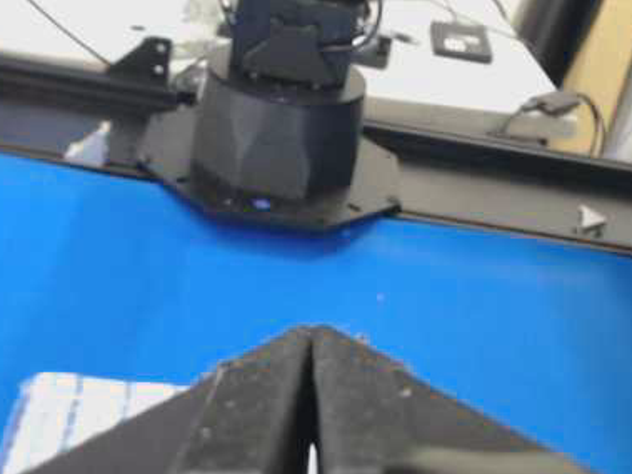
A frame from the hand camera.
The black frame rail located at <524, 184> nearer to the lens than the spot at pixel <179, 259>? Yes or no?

No.

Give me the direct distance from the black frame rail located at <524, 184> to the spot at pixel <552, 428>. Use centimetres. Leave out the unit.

36.3

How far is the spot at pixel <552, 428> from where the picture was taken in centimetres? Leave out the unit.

63.4

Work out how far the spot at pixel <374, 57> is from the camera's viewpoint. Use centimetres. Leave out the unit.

118.4

